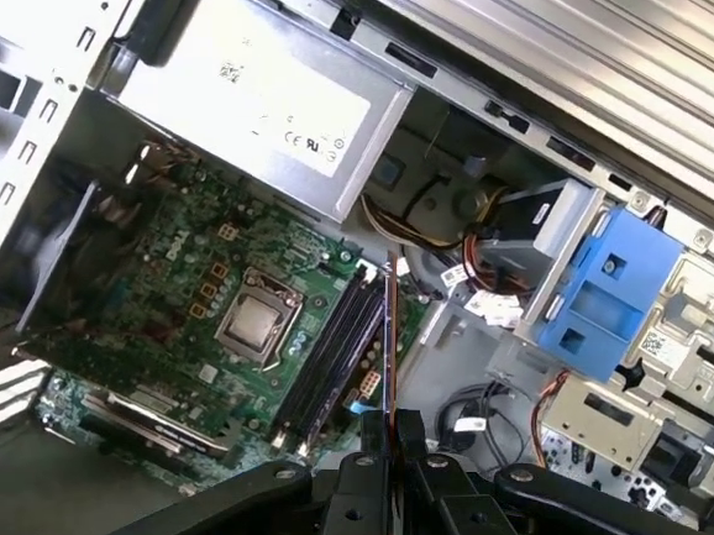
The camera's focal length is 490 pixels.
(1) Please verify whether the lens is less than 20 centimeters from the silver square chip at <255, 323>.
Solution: Nope
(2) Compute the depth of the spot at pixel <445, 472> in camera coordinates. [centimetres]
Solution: 11 centimeters
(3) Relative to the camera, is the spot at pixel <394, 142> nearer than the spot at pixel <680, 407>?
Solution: Nope
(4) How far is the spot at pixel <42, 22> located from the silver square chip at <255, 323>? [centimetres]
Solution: 29 centimeters
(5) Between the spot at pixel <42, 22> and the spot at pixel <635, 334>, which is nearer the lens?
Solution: The spot at pixel <635, 334>
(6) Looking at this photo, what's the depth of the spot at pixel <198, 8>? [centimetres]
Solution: 24 centimeters
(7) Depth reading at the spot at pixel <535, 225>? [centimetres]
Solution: 27 centimeters
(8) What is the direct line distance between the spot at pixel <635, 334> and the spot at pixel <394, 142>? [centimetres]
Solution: 23 centimeters
